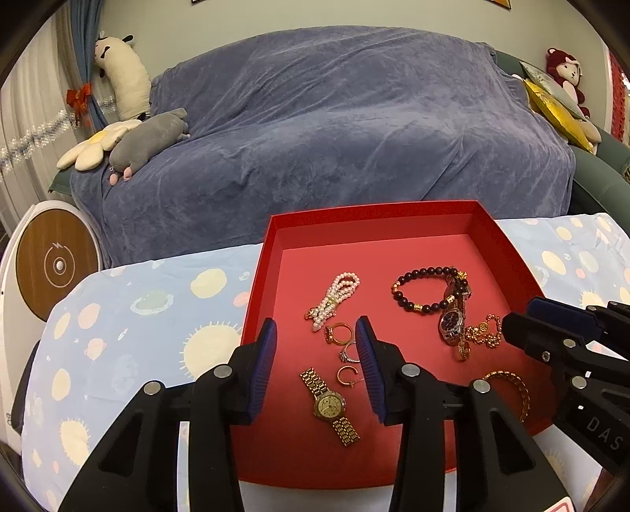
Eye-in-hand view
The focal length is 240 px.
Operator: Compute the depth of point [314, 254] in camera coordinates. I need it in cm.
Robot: 27.4 cm
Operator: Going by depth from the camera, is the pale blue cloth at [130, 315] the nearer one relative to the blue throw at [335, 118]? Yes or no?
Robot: yes
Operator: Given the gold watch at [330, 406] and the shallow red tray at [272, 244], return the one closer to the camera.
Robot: the gold watch
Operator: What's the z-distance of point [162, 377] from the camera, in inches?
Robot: 7.2 in
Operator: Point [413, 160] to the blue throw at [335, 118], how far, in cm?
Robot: 30.4 cm
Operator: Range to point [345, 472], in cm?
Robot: 11.9 cm
